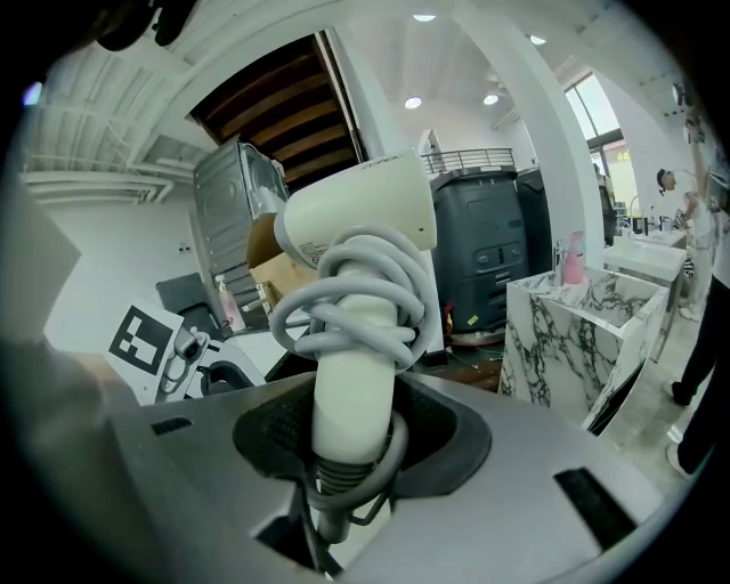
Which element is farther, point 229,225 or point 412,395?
point 229,225

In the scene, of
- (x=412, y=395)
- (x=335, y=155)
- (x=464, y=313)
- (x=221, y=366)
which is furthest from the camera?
(x=335, y=155)

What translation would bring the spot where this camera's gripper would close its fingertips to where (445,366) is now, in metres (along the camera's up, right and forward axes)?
(-0.400, 0.474, 0.785)

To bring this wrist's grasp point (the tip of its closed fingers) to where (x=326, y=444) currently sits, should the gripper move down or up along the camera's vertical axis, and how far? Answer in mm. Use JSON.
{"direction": "down", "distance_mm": 22}

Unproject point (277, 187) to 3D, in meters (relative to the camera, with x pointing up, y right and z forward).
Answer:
(0.768, -0.660, 1.121)

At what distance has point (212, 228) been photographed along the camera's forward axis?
0.885 m

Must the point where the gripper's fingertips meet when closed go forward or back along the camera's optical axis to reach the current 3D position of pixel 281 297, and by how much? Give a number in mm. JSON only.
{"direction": "forward", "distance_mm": 570}

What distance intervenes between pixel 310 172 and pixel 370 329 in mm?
2232

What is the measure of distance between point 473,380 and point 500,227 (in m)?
0.825

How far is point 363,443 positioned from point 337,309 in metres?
0.065

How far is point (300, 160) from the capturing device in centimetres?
162.5

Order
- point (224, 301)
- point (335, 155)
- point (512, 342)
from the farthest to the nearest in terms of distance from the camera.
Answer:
point (335, 155) > point (224, 301) > point (512, 342)

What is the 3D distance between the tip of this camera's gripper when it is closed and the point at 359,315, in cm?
5.0

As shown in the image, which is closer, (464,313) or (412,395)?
(412,395)

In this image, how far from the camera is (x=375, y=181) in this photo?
0.096m

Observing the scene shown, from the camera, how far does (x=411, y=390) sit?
76 mm

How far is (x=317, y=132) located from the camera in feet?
4.551

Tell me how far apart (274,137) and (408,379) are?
2.138 meters

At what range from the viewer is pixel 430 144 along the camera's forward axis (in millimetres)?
4079

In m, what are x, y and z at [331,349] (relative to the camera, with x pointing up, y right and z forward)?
(-0.028, -0.015, 0.077)

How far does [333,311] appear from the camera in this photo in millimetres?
76

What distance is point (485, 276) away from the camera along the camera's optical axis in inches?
32.77

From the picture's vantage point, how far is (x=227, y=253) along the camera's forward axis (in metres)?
0.924

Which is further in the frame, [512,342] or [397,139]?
[397,139]

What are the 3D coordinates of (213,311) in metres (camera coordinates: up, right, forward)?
(-0.329, -2.101, 1.942)

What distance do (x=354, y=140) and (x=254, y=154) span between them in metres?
1.107

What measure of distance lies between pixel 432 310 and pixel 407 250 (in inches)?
1.37
